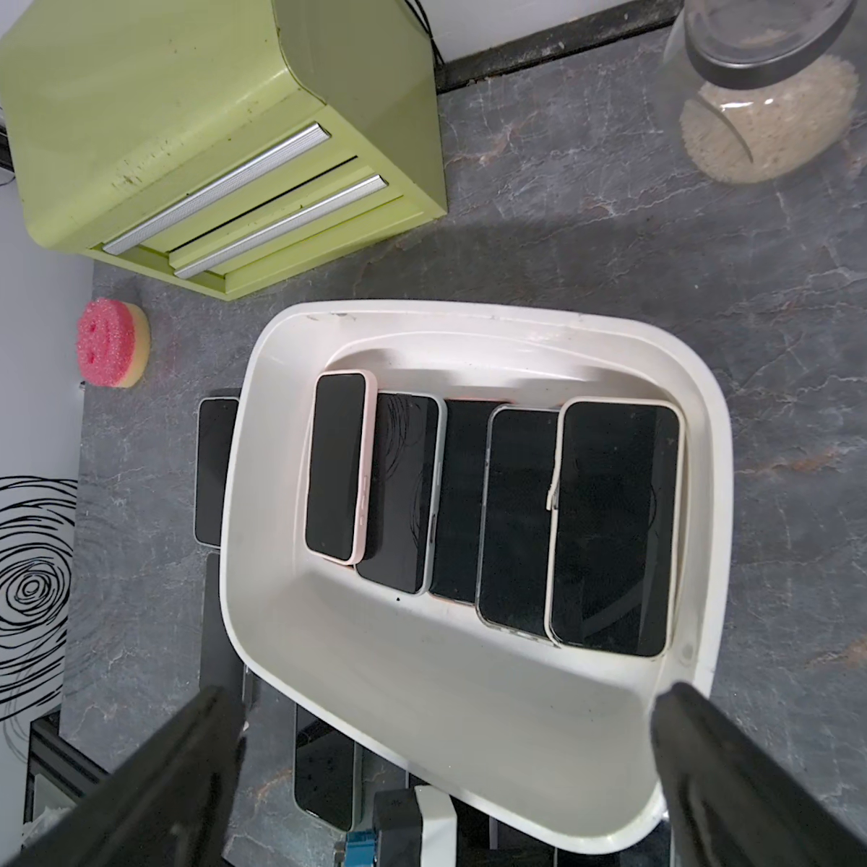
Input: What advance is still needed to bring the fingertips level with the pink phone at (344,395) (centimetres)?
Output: 31.8
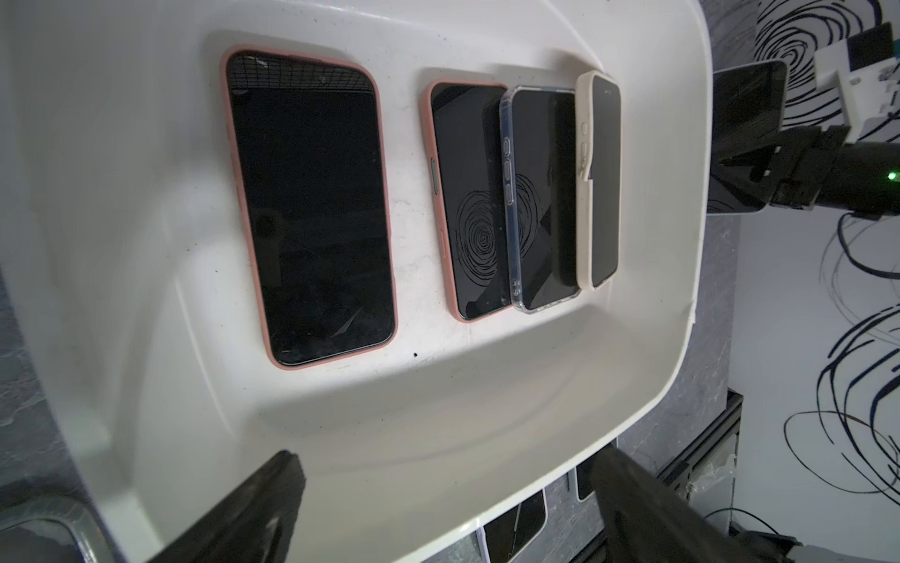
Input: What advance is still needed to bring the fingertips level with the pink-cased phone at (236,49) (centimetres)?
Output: 11.1
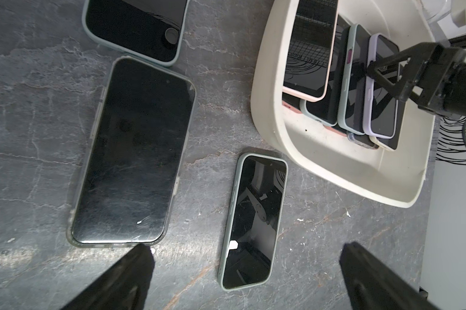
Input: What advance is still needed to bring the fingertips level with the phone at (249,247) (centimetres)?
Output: 10.1
